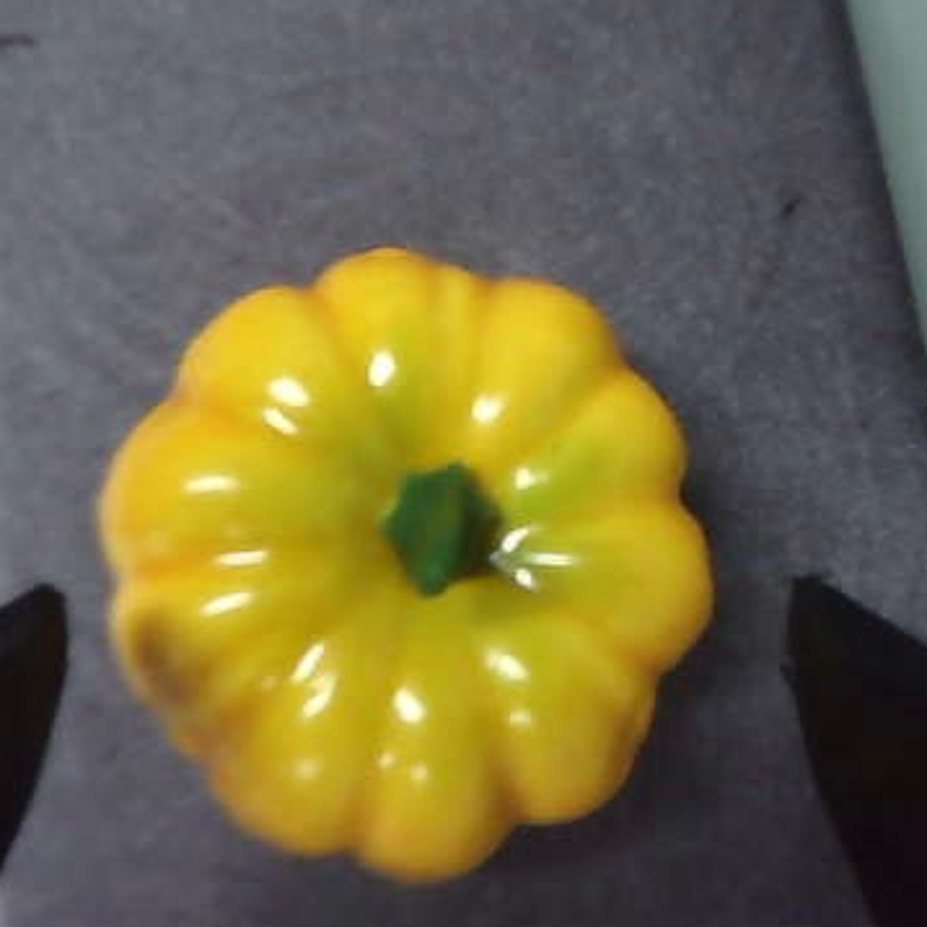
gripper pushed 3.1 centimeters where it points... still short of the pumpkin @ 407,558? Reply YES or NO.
NO

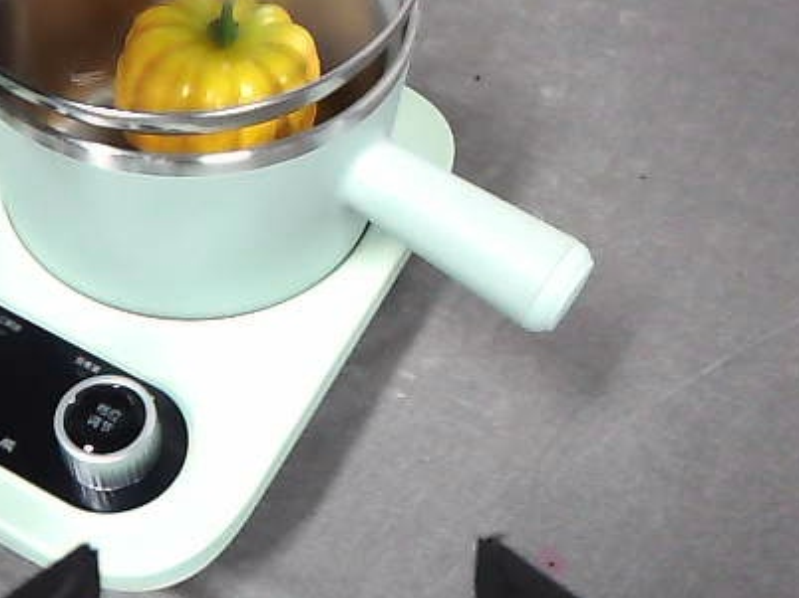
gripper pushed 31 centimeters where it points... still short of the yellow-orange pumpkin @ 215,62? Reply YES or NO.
NO

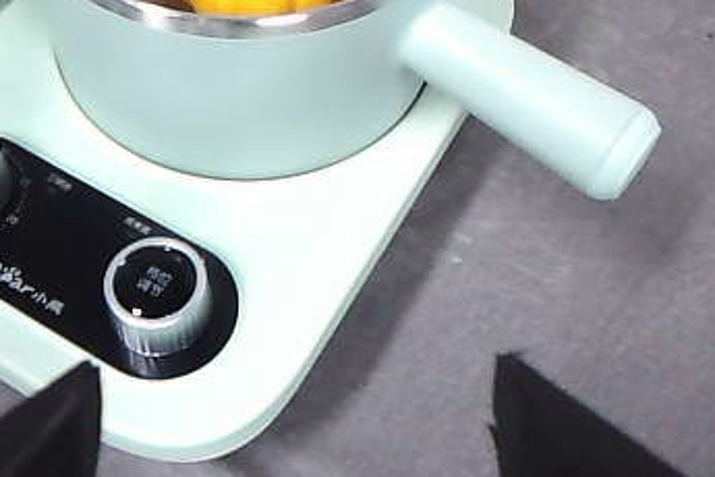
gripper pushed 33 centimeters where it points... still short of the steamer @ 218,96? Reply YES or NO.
NO

